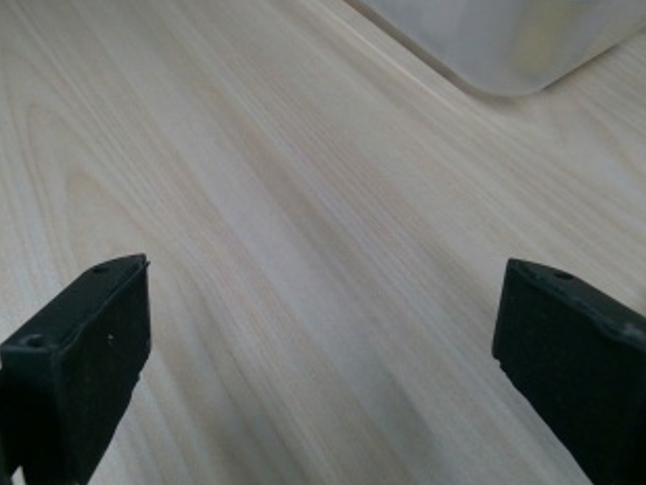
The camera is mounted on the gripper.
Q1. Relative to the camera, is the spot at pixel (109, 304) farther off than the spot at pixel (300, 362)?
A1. No.

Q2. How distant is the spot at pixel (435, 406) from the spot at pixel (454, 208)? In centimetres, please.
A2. Approx. 7.0 cm.

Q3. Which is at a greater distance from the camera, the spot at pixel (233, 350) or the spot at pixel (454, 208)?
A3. The spot at pixel (454, 208).

